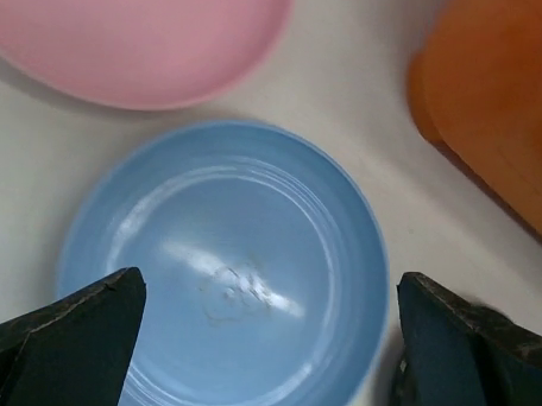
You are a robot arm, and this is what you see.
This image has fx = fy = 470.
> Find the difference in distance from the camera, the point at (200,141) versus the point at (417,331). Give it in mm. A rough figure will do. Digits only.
147
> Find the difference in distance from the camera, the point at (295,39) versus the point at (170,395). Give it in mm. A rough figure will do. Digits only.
60
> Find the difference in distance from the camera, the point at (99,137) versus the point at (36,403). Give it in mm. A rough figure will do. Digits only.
181
